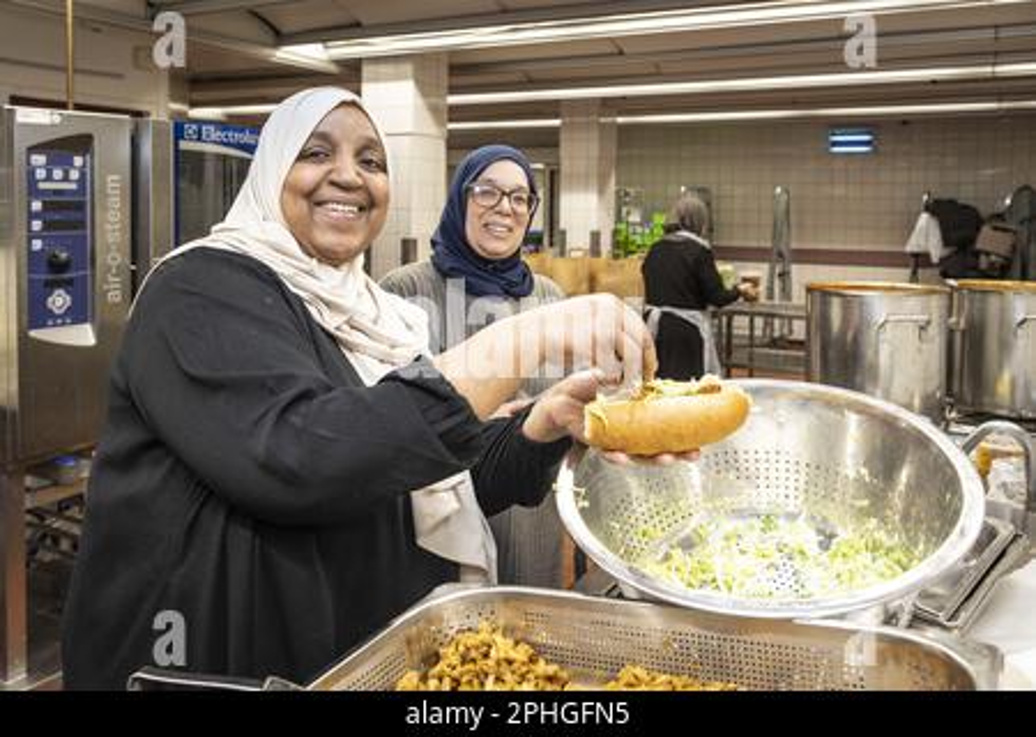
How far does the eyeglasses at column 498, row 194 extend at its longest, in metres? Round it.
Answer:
0.12 metres
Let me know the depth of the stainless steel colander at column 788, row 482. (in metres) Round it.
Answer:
1.66 metres
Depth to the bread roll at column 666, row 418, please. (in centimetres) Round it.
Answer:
140 centimetres
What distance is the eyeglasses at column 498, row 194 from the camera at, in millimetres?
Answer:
2412 millimetres
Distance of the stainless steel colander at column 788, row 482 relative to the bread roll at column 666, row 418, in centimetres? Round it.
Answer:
33 centimetres
